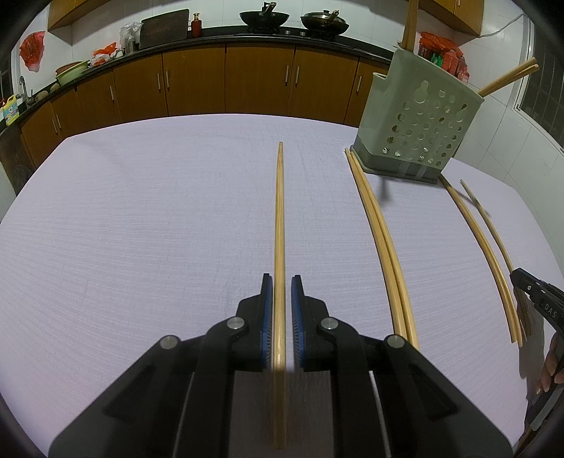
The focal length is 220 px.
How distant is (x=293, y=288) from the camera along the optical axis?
0.358 feet

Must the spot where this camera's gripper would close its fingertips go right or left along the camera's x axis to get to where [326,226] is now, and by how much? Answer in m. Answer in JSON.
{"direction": "right", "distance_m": 0.036}

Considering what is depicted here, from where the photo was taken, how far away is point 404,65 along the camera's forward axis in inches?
4.97

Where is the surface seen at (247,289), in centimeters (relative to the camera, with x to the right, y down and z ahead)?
(-2.1, 3.7, 13.1)

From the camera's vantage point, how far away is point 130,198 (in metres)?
0.169

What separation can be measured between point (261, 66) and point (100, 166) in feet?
3.762

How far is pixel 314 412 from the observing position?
0.279 ft

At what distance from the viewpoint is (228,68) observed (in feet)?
3.124

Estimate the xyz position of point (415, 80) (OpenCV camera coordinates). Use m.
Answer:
(0.124, -0.138, 0.135)

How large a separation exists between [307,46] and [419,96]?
3.788 feet

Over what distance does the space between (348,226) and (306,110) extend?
1.284 metres

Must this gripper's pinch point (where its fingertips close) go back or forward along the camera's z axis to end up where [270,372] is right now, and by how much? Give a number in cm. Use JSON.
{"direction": "back", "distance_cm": 3.2}

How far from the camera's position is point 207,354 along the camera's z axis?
2.40 inches

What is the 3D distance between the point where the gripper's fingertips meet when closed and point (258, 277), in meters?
0.016

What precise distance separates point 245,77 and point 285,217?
122.8 centimetres

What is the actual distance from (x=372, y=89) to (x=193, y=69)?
1.226 meters

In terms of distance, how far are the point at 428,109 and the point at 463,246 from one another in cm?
15.2

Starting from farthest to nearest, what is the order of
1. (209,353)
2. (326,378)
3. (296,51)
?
(296,51), (326,378), (209,353)

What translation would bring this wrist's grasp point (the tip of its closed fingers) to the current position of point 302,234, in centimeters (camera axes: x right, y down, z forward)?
(1.6, -3.2, 3.3)

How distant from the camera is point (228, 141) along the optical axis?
23.9cm

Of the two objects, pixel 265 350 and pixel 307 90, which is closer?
pixel 265 350

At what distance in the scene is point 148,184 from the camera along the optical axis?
182 mm

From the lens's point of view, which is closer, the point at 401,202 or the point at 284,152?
the point at 401,202

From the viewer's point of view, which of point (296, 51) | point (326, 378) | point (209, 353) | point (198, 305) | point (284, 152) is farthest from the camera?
point (296, 51)

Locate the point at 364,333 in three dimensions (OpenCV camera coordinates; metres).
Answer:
(0.052, 0.065, 0.118)

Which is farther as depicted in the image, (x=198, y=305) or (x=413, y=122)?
(x=413, y=122)

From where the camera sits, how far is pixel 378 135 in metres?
0.195
